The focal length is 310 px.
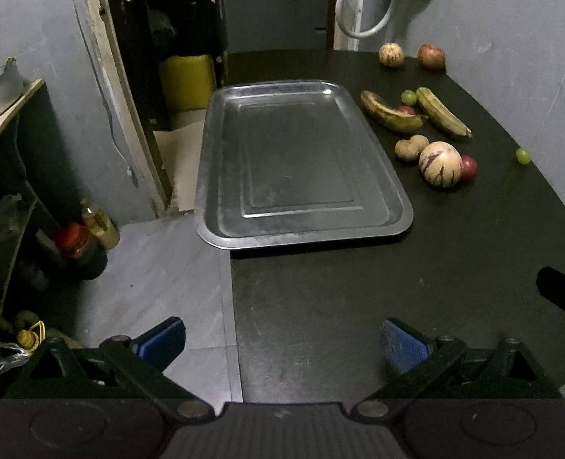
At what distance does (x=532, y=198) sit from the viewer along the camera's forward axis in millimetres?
320

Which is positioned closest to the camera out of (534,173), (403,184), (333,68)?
(403,184)

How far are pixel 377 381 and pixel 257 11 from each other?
4.131 feet

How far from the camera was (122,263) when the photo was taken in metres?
1.128

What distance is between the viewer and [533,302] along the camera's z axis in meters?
0.226

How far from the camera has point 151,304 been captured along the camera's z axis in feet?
3.353

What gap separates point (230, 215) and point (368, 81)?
1.241 ft

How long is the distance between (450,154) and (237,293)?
0.850ft

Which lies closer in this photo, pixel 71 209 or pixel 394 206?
pixel 394 206

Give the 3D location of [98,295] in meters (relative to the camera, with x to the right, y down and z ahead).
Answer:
(-0.725, 0.254, 1.034)

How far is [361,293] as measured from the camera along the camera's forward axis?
9.48 inches

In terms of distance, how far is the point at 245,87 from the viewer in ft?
1.418

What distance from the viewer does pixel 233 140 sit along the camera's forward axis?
1.202 ft

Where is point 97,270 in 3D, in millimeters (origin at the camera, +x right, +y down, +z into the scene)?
(-749, 157, 1075)

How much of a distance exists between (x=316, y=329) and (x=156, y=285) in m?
0.992

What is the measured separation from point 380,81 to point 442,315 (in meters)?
0.437

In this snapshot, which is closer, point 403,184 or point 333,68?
point 403,184

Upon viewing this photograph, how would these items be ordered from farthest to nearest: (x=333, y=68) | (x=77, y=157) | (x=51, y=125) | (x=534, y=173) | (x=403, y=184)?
(x=77, y=157) > (x=51, y=125) > (x=333, y=68) > (x=534, y=173) > (x=403, y=184)

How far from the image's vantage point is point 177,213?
1.281 metres

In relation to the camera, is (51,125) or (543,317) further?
(51,125)

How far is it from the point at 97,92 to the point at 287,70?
2.155 ft

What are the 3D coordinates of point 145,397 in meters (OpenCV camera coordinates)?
(-0.033, 0.040, 0.060)

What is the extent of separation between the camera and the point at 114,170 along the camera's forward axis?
1.009m
